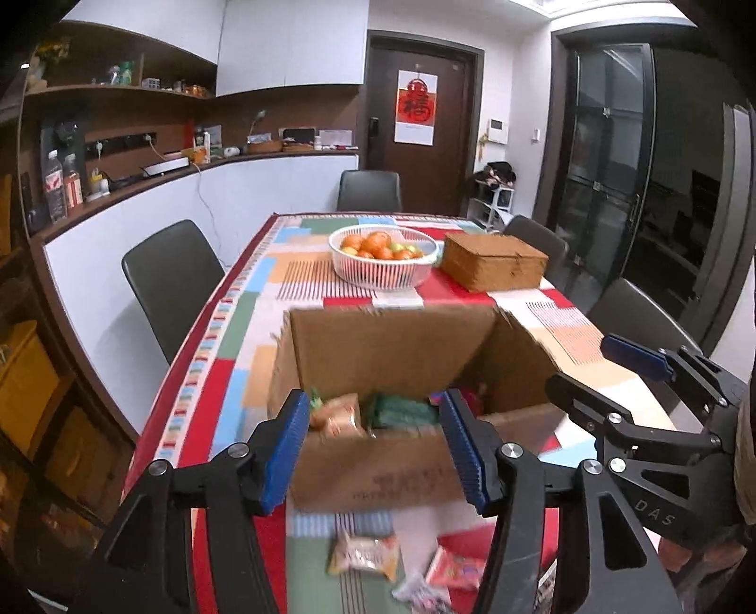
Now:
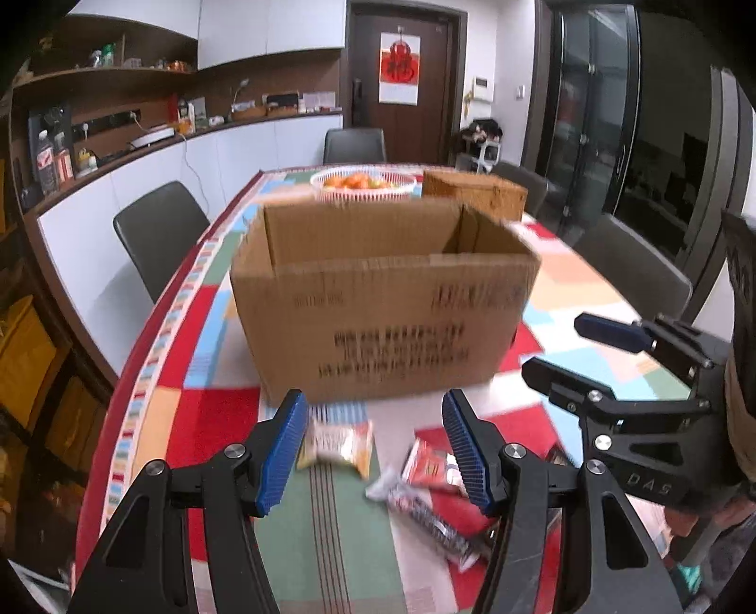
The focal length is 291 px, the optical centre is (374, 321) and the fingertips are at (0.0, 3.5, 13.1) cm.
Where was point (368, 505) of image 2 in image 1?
[394, 603]
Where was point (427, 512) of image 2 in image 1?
[447, 608]
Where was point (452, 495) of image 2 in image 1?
[469, 594]
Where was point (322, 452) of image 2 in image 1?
[353, 563]
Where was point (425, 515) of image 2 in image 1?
[445, 610]
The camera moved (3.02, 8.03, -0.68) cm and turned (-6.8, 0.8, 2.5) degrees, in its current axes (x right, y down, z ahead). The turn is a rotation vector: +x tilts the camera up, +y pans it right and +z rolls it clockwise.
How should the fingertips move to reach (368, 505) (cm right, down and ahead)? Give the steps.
Match in image 1: (394, 603)
Lens distortion: too large to triangulate
Depth ≈ 20.2 cm
Right of the camera ≈ -0.5 cm
Down from the camera ≈ 14.9 cm
From the fingertips = (right, down, depth) - fingertips = (-0.5, 14.9, 20.2) - (0.0, 3.5, 13.1) = (-0.5, 11.4, 7.1) cm
Between the fingers? no
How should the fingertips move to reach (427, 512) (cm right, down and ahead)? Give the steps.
Match in image 1: (447, 608)
Lens distortion: too large to triangulate
Depth ≈ 18.5 cm
Right of the camera ≈ 4.0 cm
Down from the camera ≈ 14.6 cm
From the fingertips = (right, down, depth) - fingertips = (4.0, 14.6, 18.5) - (0.0, 3.5, 13.1) = (4.0, 11.1, 5.4) cm
Between the fingers? no
